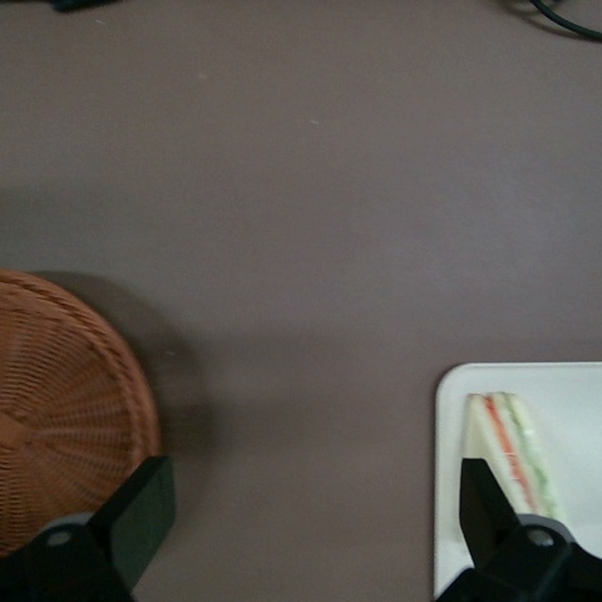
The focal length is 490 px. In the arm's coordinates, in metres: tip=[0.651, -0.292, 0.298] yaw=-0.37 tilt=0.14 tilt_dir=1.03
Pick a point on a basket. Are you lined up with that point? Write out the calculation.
Basket: at (29, 401)
Going straight down, the gripper lands at: (335, 354)
Error right in the picture ≈ -0.274 m
Error up in the picture ≈ -0.038 m
Picture right, in the arm's axes = (cos(yaw), sin(yaw)) = (cos(-0.37), sin(-0.37)) = (0.932, -0.362)
Picture up, in the arm's axes = (-sin(yaw), cos(yaw)) = (0.362, 0.932)
Move = error right × picture right + error up × picture up = -0.274 × (0.932, -0.362) + (-0.038) × (0.362, 0.932) = (-0.269, 0.064) m
New position = tip + move = (0.651, -0.292) + (-0.269, 0.064) = (0.382, -0.228) m
Distance to move = √((-0.269)² + 0.064²) = 0.277 m
Lined up (within 0.02 m)? 0.277 ≥ 0.02, so no
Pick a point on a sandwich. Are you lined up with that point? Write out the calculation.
Sandwich: at (513, 452)
Going straight down, the gripper lands at: (335, 354)
Error right in the picture ≈ 0.169 m
Error up in the picture ≈ -0.095 m
Picture right, in the arm's axes = (cos(yaw), sin(yaw)) = (cos(-0.37), sin(-0.37)) = (0.932, -0.362)
Picture up, in the arm's axes = (-sin(yaw), cos(yaw)) = (0.362, 0.932)
Move = error right × picture right + error up × picture up = 0.169 × (0.932, -0.362) + (-0.095) × (0.362, 0.932) = (0.123, -0.150) m
New position = tip + move = (0.651, -0.292) + (0.123, -0.150) = (0.774, -0.442) m
Distance to move = √(0.123² + (-0.150)²) = 0.194 m
Lined up (within 0.02 m)? 0.194 ≥ 0.02, so no
